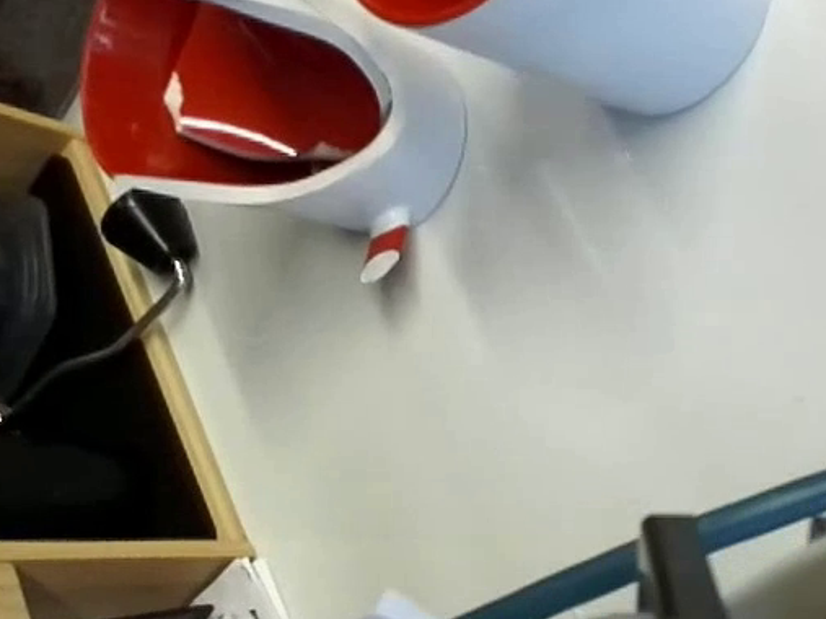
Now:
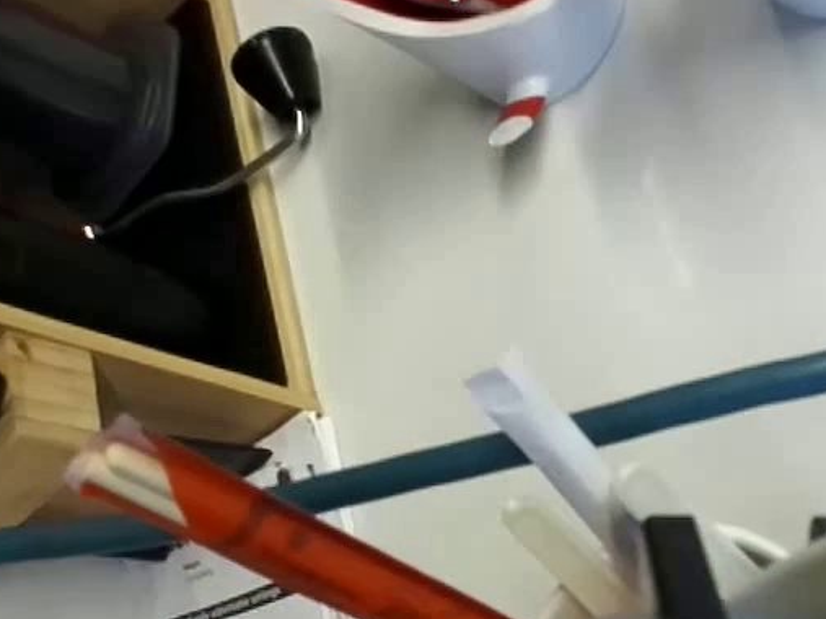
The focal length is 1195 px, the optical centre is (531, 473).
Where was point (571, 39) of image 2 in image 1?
[420, 168]
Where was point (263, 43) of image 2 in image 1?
[128, 203]
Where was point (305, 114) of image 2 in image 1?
[183, 263]
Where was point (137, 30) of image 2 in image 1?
[3, 206]
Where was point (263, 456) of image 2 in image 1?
[204, 613]
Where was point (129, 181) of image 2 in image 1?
[25, 355]
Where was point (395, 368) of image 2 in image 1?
[316, 504]
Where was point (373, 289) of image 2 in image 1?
[281, 427]
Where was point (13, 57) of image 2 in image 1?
out of view
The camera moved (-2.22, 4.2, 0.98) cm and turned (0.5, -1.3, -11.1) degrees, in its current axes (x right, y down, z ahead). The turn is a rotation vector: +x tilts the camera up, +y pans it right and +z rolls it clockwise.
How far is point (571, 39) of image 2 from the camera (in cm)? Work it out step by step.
Match in image 1: (420, 168)
Lens distortion: small
Without the rotation = (420, 168) rotated by (-0.5, 1.3, 11.1) degrees = (507, 166)
Shift in y = 166 - 39 = 127 px
Pixels from centre = 166 - 473 = -307 px
Depth = (focal length * move down - pixels from centre * move ahead) / shift = (1195 * 4.2 - (-307) * 0.98) / 127 = (5019 - (-300.86)) / 127 = 5319.86 / 127 = 41.9 cm
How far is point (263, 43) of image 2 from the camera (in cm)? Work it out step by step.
Match in image 1: (128, 203)
Lens distortion: small
Without the rotation = (128, 203) rotated by (-0.5, 1.3, 11.1) degrees = (216, 146)
Shift in y = 146 - 43 = 103 px
Pixels from centre = 146 - 473 = -327 px
Depth = (focal length * move down - pixels from centre * move ahead) / shift = (1195 * 4.2 - (-327) * 0.98) / 103 = (5019 - (-320.46)) / 103 = 5339.46 / 103 = 51.8 cm
